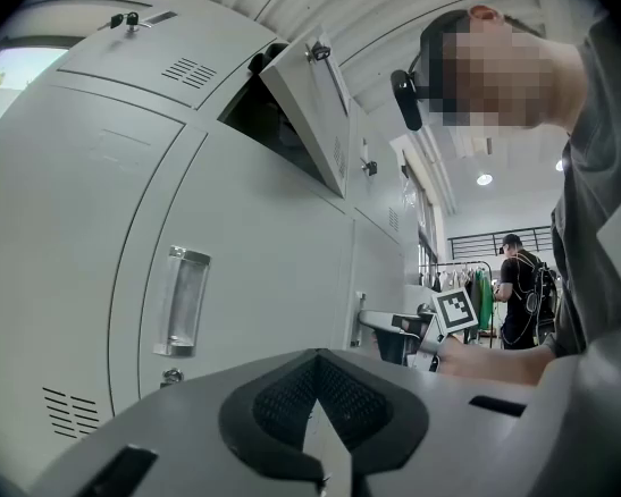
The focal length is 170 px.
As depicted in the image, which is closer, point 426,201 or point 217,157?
point 217,157

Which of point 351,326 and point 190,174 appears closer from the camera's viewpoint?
point 190,174

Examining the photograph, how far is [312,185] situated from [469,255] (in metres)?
6.551

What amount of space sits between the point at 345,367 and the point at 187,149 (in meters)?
0.255

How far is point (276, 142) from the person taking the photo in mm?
251

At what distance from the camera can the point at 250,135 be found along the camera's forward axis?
22.2cm

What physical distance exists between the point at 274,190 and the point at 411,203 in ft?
3.126

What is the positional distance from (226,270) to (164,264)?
64 millimetres

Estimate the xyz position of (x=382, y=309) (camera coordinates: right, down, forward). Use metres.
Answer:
(0.176, 0.148, 0.386)

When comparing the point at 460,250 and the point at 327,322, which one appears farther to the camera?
the point at 460,250

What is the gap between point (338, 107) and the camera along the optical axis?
33.7 centimetres

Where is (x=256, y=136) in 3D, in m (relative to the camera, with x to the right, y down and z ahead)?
(-0.080, -0.167, 0.228)

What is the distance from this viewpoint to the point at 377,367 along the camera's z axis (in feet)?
0.246

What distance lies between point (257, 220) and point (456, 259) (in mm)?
6574

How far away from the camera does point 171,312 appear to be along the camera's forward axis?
0.133 m

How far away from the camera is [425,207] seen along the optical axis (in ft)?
13.793

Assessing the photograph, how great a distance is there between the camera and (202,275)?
0.159 m

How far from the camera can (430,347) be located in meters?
0.198

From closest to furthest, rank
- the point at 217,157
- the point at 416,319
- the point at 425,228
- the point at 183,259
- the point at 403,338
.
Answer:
the point at 183,259, the point at 217,157, the point at 416,319, the point at 403,338, the point at 425,228

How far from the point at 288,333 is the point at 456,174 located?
5.942 meters

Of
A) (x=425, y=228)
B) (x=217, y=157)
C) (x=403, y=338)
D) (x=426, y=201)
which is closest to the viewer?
(x=217, y=157)

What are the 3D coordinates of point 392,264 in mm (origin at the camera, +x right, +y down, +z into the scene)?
(230, 44, 454)

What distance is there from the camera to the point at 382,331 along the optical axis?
0.931 feet
